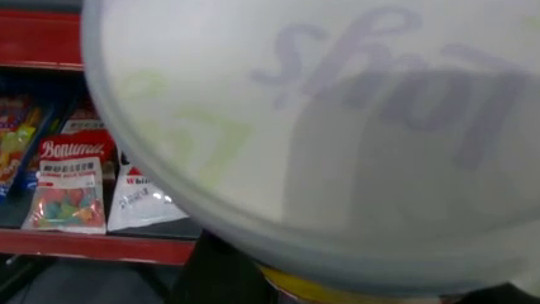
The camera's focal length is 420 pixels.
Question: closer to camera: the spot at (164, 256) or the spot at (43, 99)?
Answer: The spot at (164, 256).

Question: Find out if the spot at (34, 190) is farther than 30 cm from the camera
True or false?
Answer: True.

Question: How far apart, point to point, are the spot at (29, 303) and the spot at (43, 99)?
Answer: 53.0 cm.

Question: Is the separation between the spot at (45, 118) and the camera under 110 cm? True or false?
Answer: True.

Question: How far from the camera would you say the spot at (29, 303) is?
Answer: 104.3 cm.

